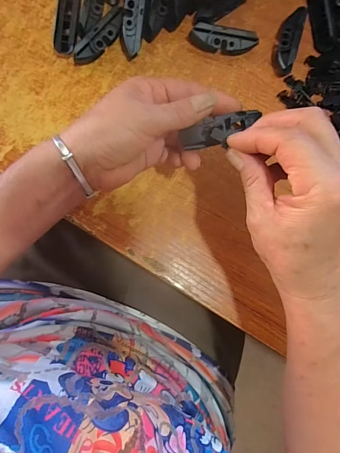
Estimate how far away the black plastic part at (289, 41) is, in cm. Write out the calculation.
Endpoints: (297, 8), (278, 76)
Physical span ≈ 7.6 cm
Apparent span = √((297 - 278)² + (76 - 8)²) = 71 px
Focal length ≈ 320 px
Distance = focal length × physical span / apparent span = 320 × 7.6 / 71 = 34.3 cm
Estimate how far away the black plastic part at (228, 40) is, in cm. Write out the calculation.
Endpoints: (189, 32), (256, 46)
Physical span ≈ 7.3 cm
Apparent span = √((256 - 189)² + (46 - 32)²) = 68 px
Distance = focal length × physical span / apparent span = 320 × 7.3 / 68 = 34.4 cm
